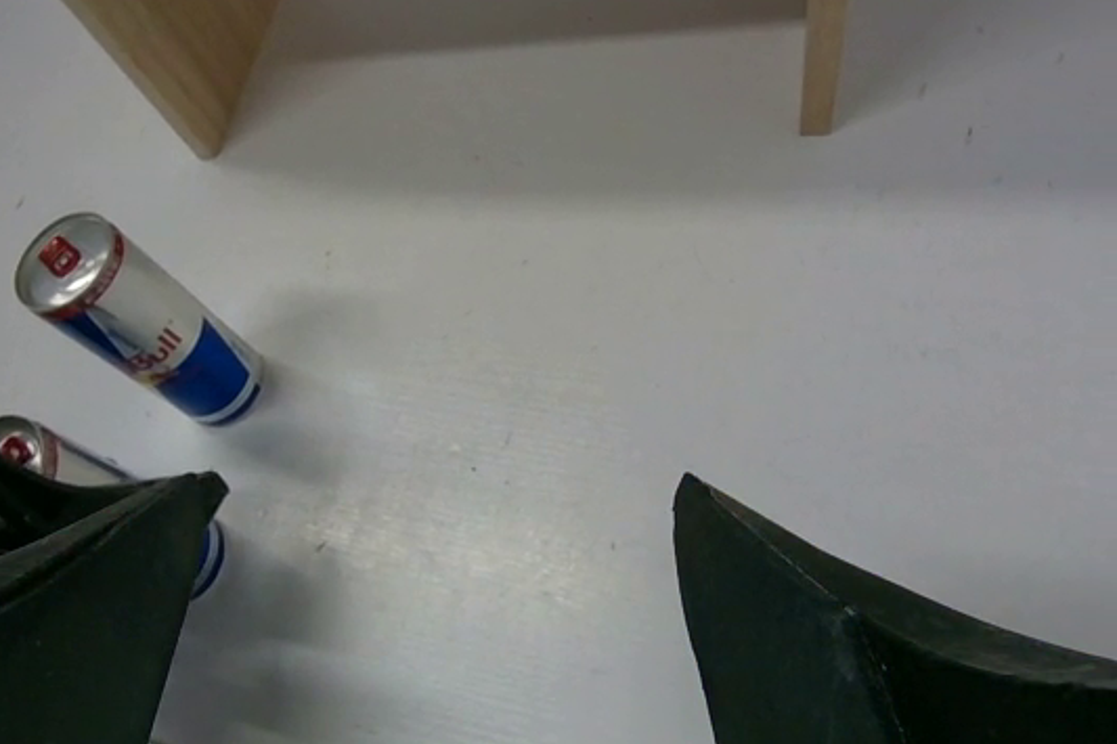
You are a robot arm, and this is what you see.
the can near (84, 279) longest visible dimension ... 0.135 metres
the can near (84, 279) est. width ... 0.048 metres
